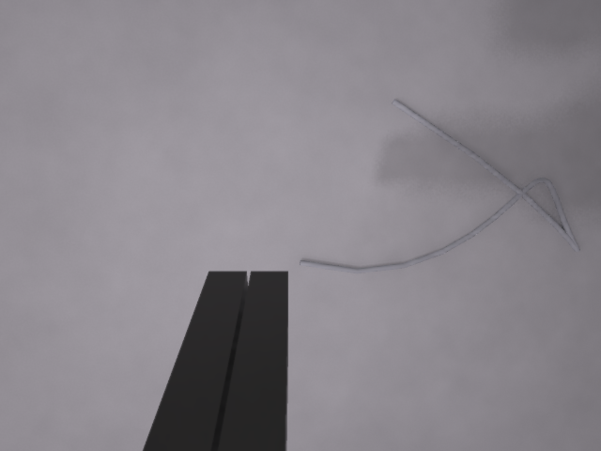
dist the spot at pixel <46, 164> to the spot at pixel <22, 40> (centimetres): 6.2
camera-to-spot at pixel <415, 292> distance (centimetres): 19.3
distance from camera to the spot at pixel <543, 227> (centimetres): 19.8
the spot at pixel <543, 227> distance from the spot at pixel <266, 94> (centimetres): 18.9
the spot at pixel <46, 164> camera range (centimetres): 16.6
